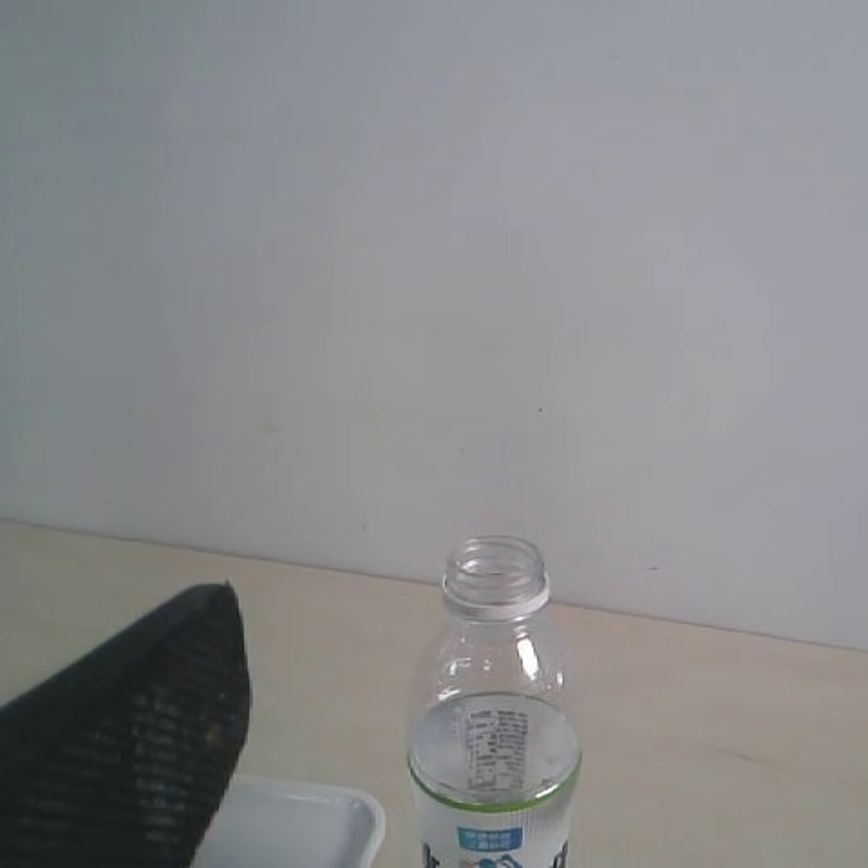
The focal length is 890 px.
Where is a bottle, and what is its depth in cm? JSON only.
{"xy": [492, 742], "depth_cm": 33.6}
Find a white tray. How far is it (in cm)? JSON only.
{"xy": [272, 823], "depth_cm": 49.2}
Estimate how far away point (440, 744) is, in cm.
33.9
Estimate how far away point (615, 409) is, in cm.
64.3
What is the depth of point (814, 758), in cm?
55.5
